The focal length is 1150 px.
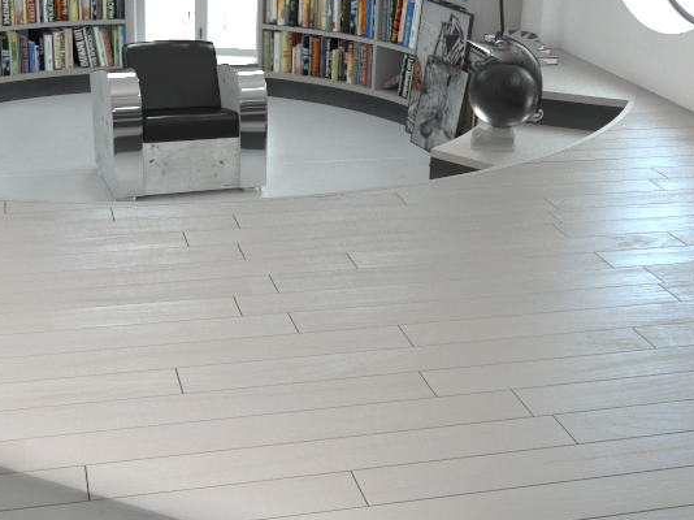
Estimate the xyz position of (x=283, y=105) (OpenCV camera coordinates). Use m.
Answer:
(-0.44, -1.06, 7.90)

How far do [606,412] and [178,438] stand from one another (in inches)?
39.0

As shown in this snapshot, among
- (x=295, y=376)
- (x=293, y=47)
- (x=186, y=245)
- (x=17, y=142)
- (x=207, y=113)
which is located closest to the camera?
(x=295, y=376)

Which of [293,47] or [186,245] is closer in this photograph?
[186,245]

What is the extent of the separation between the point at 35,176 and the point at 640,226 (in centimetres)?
362

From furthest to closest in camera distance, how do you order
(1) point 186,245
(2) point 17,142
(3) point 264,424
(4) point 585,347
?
(2) point 17,142 → (1) point 186,245 → (4) point 585,347 → (3) point 264,424

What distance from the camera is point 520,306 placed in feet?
10.7

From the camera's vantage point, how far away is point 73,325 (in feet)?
9.92

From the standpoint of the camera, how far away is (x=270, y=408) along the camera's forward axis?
267 cm

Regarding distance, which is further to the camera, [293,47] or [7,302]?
[293,47]

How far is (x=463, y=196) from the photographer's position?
4.12 m

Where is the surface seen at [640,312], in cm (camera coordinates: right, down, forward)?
(82, 15, 326)

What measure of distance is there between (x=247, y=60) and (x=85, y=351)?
5754 mm

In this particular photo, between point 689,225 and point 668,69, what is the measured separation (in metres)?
1.87

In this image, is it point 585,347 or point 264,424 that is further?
point 585,347

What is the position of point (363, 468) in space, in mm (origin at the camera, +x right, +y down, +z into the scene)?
(34, 438, 2457)

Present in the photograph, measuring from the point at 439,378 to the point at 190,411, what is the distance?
24.4 inches

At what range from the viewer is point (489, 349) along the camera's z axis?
3.00m

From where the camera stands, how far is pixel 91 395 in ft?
8.82

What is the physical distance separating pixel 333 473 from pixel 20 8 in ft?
19.6

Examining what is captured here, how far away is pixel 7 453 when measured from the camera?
2.45m

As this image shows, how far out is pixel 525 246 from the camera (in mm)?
3694

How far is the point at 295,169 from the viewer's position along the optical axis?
6586mm
